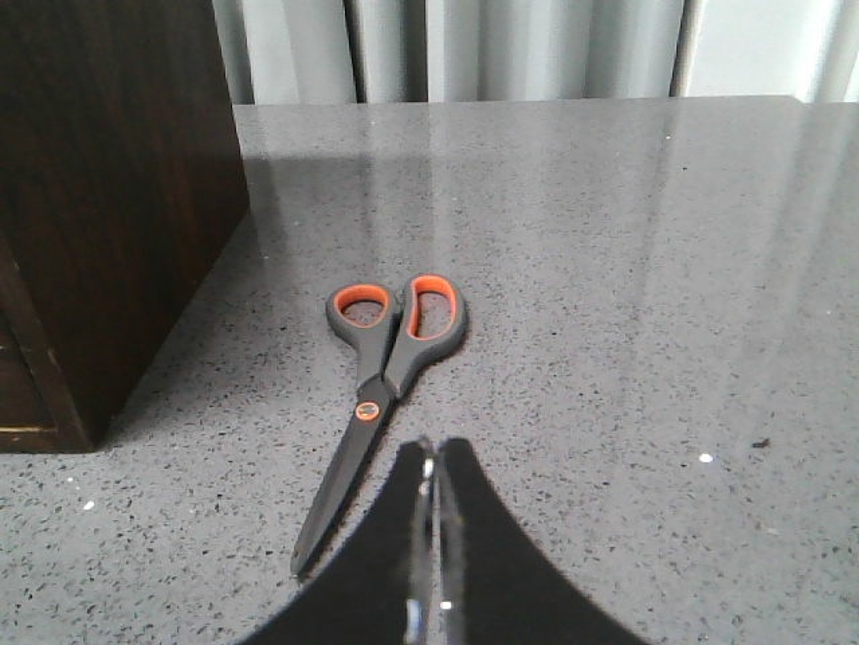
Should the hand be moved left or right to match up with the scissors seen at (389, 346)?
left
Measured only along the gripper's pointing direction, how far away from the fingertips is the scissors seen at (389, 346)? Use cm. Leave out the unit.
21.0
